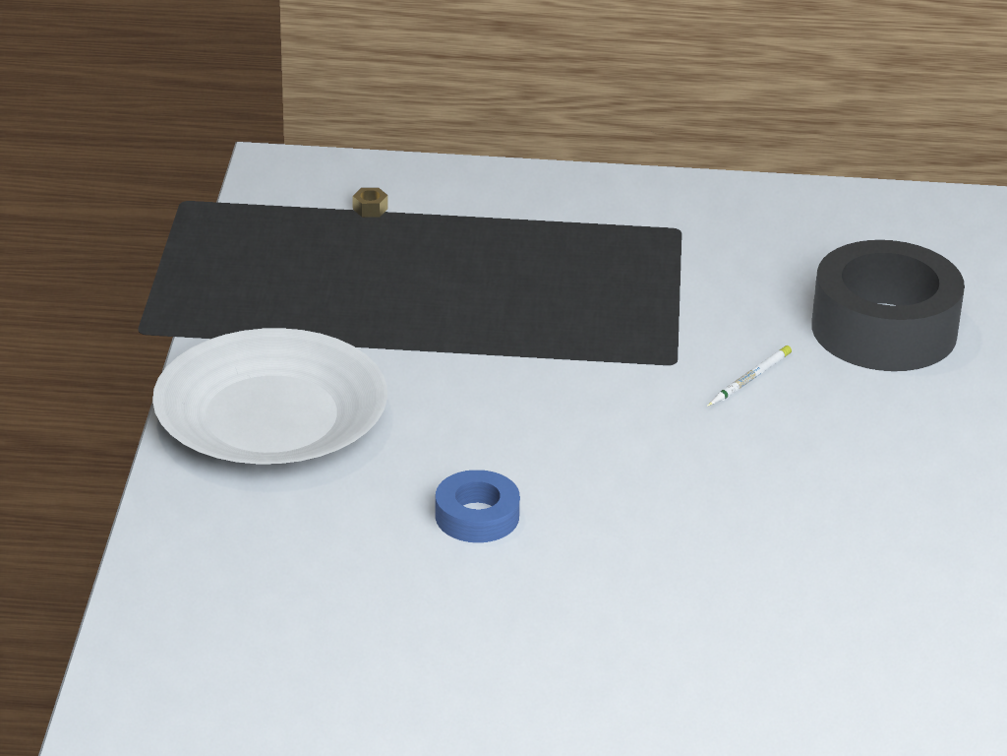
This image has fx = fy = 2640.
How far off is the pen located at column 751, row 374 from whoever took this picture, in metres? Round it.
Maybe 2.0 m.
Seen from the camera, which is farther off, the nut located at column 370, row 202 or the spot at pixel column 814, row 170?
The spot at pixel column 814, row 170 is farther.
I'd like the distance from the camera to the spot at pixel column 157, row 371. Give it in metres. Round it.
Roughly 3.5 m.
